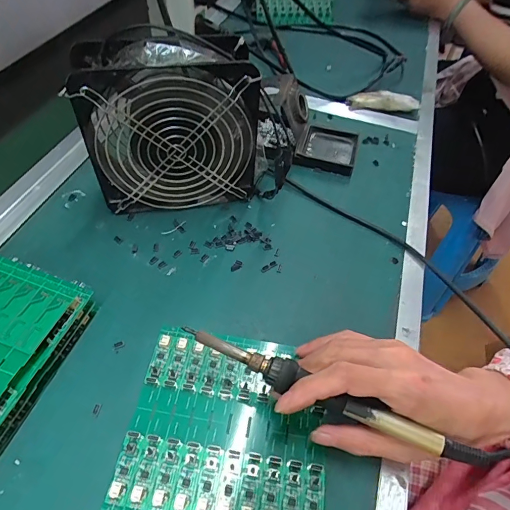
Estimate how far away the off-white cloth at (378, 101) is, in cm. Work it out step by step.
Edges: (347, 98), (419, 103)
True size ≈ 10.1 cm
Size in pixels = √((419 - 347)² + (103 - 98)²) = 72 px
Focal length ≈ 380 px
Depth = focal length × true size / size in pixels = 380 × 10.1 / 72 = 53.3 cm
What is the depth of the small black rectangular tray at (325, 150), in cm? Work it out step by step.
Edges: (297, 144), (355, 158)
True size ≈ 7.3 cm
Size in pixels = √((355 - 297)² + (158 - 144)²) = 60 px
Depth = focal length × true size / size in pixels = 380 × 7.3 / 60 = 46.2 cm
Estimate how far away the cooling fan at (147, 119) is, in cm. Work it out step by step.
Edges: (59, 94), (259, 94)
True size ≈ 18.8 cm
Size in pixels = 259 - 59 = 200 px
Depth = focal length × true size / size in pixels = 380 × 18.8 / 200 = 35.7 cm
